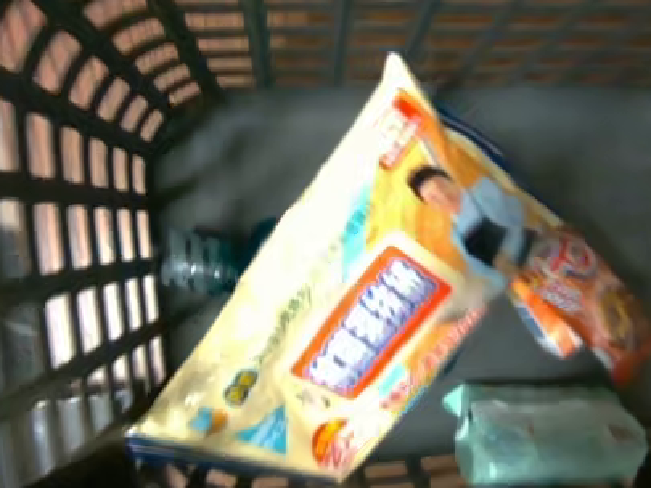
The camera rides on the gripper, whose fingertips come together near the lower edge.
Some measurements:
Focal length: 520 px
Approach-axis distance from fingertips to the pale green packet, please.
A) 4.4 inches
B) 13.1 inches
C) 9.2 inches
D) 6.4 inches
D
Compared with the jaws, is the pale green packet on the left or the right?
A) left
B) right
B
